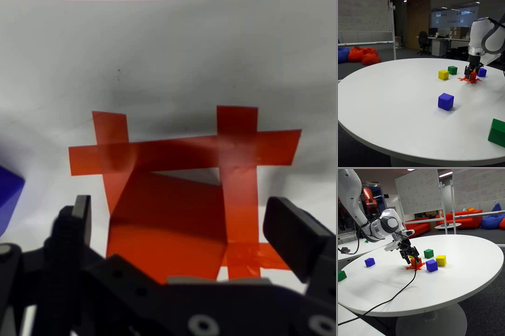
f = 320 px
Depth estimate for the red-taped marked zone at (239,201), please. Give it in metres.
0.182 m

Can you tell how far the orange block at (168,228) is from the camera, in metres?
0.134 m

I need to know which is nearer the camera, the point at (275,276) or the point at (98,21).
the point at (98,21)

